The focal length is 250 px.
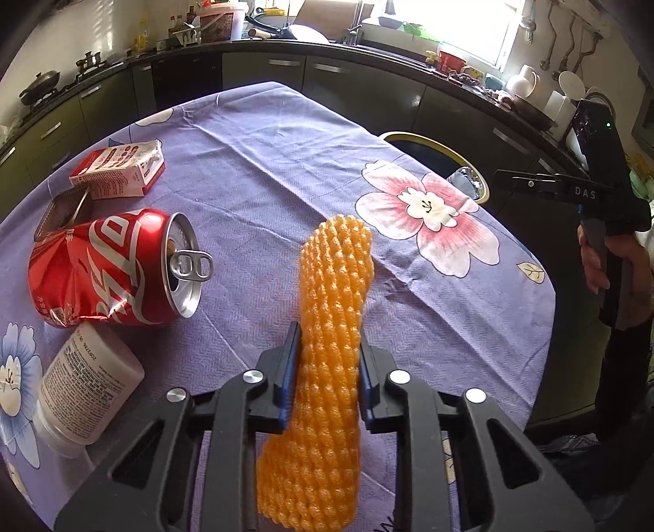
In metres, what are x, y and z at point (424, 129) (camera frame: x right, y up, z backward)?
(0.313, 0.436, -0.663)

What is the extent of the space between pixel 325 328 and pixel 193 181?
20.0cm

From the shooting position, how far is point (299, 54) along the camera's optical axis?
61.3cm

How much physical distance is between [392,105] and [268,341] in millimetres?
789

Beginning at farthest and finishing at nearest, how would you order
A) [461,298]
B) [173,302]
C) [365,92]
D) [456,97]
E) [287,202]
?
[365,92]
[456,97]
[287,202]
[461,298]
[173,302]

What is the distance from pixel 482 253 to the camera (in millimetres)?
210

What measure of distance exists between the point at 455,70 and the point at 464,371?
1.171 metres

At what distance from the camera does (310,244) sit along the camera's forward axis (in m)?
0.130

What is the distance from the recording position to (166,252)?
9.1 cm

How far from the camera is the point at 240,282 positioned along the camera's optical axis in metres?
0.156

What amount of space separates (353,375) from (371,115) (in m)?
0.832

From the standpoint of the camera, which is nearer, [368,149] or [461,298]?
[461,298]

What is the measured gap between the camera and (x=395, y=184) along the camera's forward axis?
24.8cm

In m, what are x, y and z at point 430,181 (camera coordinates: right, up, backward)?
(0.124, 0.102, -0.266)

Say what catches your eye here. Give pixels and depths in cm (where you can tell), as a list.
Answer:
- small foil tray [61,208]
- crushed red cola can [110,266]: 7.7 cm
- white labelled bottle [86,393]
- purple flowered tablecloth [265,163]: 23.4 cm
- orange foam net sleeve [332,294]
- red-and-white carton [118,172]: 16.4 cm

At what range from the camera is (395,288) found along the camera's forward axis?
16.9cm

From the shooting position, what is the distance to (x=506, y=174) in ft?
0.549

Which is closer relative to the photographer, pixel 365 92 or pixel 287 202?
pixel 287 202
